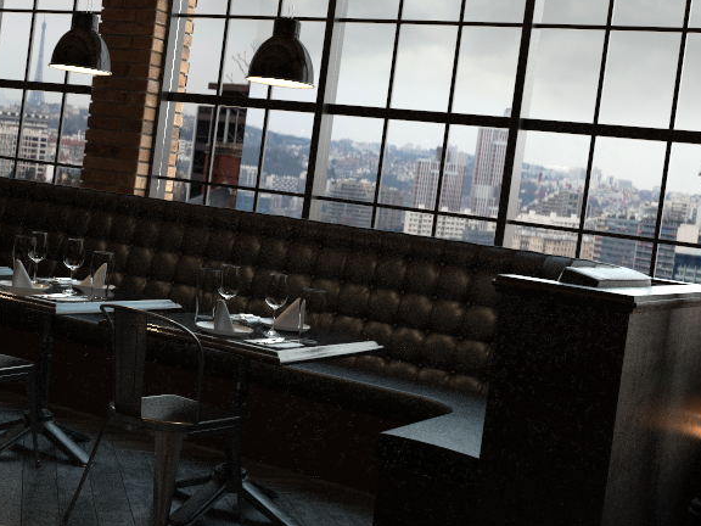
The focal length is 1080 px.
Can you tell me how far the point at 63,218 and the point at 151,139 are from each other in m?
0.79

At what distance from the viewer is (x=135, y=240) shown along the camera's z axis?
641cm

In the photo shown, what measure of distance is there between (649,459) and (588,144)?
2.20 metres

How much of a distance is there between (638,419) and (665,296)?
436 mm

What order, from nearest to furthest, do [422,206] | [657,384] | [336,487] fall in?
[657,384], [336,487], [422,206]

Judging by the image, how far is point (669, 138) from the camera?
553cm

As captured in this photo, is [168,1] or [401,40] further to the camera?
[168,1]

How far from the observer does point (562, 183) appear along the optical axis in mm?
5802

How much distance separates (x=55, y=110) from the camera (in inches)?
297

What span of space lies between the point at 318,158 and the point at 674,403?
286 cm

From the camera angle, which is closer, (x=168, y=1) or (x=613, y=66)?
(x=613, y=66)

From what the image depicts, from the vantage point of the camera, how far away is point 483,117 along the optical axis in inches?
236

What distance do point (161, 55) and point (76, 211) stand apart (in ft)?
3.87

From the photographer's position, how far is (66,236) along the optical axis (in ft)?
21.9

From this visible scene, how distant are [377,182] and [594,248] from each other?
52.1 inches

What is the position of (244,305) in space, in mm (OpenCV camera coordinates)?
(-592, 232, 5974)

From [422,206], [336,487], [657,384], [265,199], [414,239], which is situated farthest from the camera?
[265,199]

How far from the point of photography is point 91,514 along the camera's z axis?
4193 millimetres

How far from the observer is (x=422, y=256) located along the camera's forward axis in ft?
18.2

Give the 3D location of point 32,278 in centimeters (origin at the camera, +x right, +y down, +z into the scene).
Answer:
(-158, 8, 530)

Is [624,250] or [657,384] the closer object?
[657,384]

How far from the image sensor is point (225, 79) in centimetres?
684

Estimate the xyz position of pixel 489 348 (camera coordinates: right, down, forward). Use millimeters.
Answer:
(674, 415, 5296)
